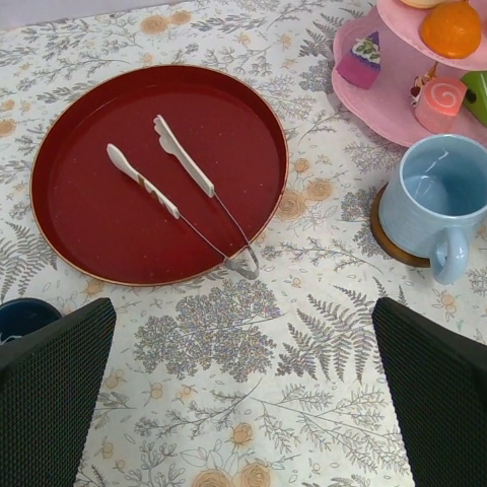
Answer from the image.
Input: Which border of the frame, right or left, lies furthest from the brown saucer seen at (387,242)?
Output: Left
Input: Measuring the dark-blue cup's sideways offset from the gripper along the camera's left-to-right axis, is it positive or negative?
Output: Negative
